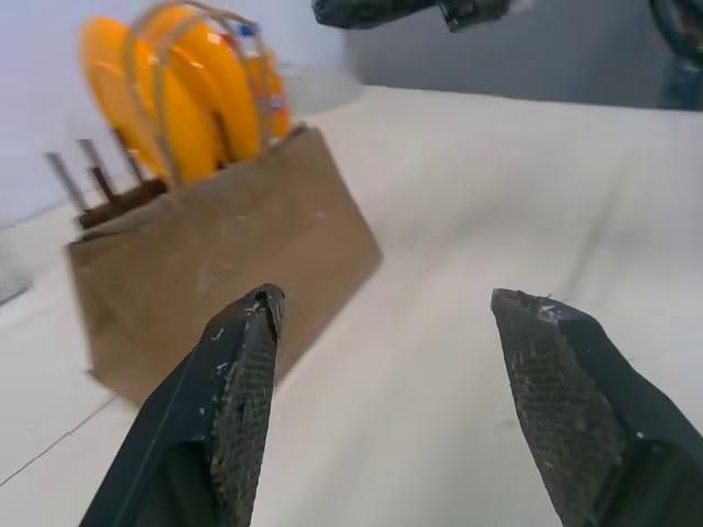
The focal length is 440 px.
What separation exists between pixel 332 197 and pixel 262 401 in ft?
0.85

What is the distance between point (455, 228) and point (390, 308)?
110 mm

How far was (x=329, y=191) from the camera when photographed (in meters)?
0.33

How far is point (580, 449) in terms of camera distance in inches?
2.59

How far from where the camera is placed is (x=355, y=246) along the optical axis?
1.129ft

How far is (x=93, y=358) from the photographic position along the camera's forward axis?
234 mm

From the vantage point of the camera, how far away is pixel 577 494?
0.07 m

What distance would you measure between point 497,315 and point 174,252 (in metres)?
0.20

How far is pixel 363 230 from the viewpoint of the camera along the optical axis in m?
0.35

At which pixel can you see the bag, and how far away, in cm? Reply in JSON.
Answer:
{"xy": [220, 264], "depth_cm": 26.2}

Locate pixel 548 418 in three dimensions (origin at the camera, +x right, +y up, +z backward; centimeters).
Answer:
(3.4, -2.7, -7.5)

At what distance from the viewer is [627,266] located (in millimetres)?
322

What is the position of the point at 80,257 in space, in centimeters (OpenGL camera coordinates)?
(-13.1, 0.3, -20.9)

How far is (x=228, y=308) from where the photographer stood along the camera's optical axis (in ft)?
0.28

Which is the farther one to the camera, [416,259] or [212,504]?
[416,259]

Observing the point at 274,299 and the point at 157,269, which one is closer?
the point at 274,299

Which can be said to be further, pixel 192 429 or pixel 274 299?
pixel 274 299
